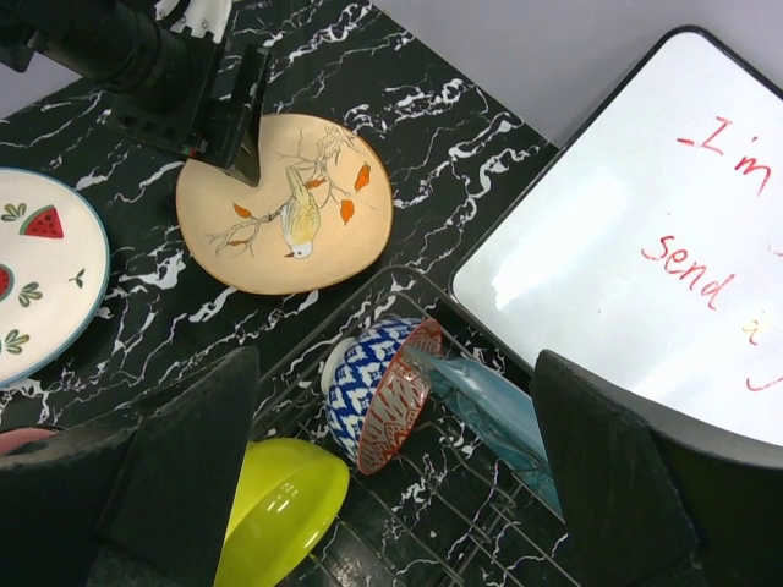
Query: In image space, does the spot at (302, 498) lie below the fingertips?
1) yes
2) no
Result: 1) yes
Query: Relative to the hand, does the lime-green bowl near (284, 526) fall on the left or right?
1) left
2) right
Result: 1) left
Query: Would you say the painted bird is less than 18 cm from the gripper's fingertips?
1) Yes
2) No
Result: 2) No
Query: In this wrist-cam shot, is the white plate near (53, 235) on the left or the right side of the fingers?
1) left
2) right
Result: 1) left
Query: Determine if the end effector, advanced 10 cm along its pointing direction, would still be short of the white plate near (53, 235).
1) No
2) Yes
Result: 2) Yes
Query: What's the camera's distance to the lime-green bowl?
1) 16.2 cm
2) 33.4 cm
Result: 2) 33.4 cm
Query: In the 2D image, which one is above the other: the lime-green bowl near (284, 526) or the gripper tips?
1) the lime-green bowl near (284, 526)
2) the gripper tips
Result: 2) the gripper tips
